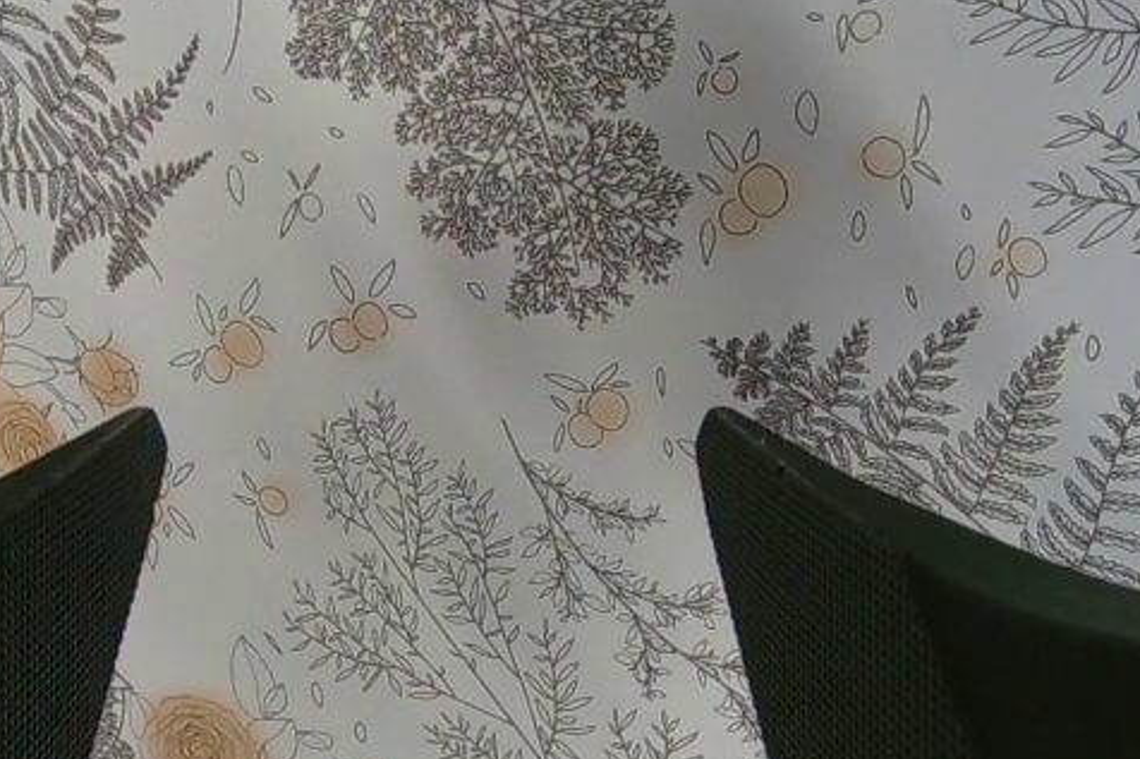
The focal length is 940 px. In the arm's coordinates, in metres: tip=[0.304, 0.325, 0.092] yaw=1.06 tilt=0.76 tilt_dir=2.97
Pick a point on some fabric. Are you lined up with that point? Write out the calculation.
Fabric: at (422, 106)
Spot straight below the gripper: (529, 337)
Error right in the image: about -0.026 m
Error up in the image: about 0.053 m
Image right, in the arm's axes = (cos(yaw), sin(yaw)) = (cos(1.06), sin(1.06)) = (0.489, 0.872)
Image up, in the arm's axes = (-sin(yaw), cos(yaw)) = (-0.872, 0.489)
Move = error right * image right + error up * image up = -0.026 * (0.489, 0.872) + 0.053 * (-0.872, 0.489) = (-0.059, 0.003) m
New position = tip + move = (0.304, 0.325) + (-0.059, 0.003) = (0.245, 0.328) m
Distance to move = sqrt((-0.059)^2 + 0.003^2) = 0.059 m
Lined up (within 0.02 m)? 0.059 >= 0.02, so no
